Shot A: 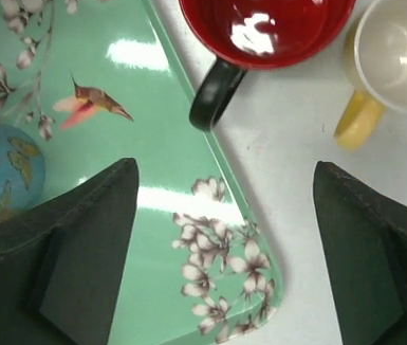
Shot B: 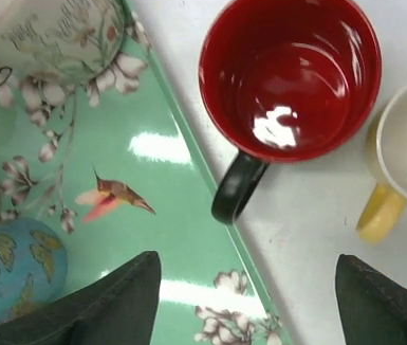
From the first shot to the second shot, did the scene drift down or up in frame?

down

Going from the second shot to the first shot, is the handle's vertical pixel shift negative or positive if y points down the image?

negative

